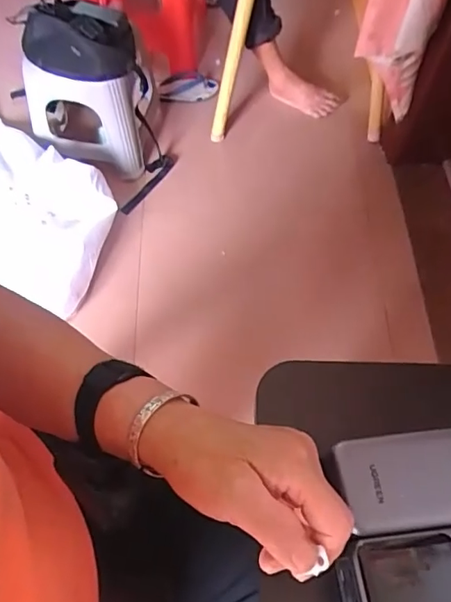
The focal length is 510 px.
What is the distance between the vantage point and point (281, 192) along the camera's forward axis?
1.601m

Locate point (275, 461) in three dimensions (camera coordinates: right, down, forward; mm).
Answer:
(27, 85, 272)

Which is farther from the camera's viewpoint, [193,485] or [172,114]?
[172,114]

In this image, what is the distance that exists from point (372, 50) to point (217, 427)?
1.189 m

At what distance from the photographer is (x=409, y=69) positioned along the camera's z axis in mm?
1256

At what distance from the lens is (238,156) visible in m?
1.577

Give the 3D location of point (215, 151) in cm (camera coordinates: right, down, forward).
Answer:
(-3.2, -44.5, 154.4)

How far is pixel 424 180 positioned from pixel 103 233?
97.6cm

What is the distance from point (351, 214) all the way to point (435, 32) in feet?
1.733

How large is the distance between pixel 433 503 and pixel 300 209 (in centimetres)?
135.7

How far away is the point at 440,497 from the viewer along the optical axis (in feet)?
0.977

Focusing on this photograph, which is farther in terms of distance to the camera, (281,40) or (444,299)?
(281,40)

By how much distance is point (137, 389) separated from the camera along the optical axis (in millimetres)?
327

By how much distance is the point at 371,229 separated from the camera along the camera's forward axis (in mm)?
1540

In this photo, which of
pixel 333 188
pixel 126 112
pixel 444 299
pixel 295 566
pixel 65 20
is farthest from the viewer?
pixel 333 188

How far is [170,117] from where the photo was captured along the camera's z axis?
1465mm

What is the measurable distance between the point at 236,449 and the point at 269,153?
1420 mm

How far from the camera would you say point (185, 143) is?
1523 mm

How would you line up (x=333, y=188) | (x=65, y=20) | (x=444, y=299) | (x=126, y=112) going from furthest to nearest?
(x=333, y=188) → (x=444, y=299) → (x=126, y=112) → (x=65, y=20)

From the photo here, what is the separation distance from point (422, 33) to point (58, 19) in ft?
2.561

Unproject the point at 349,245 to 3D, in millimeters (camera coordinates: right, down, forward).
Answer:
(366, -165, 1543)

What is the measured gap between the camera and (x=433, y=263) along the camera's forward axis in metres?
1.463
